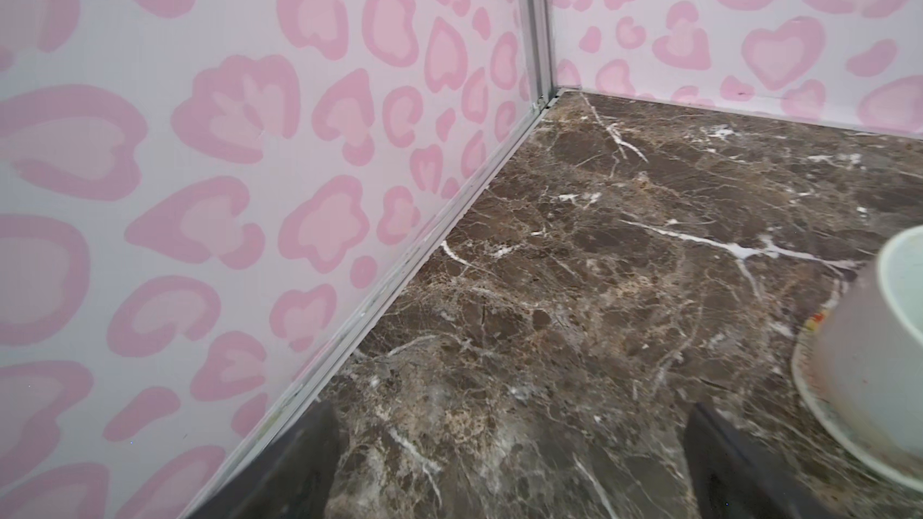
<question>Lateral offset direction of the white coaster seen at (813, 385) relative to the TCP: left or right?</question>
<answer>Right.</answer>
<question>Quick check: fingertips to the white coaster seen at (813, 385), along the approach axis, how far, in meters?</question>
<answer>0.097 meters along the approach axis.</answer>
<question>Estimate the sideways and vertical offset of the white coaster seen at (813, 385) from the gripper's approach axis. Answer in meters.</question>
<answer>Move the gripper 0.195 meters to the right and 0.106 meters down.</answer>
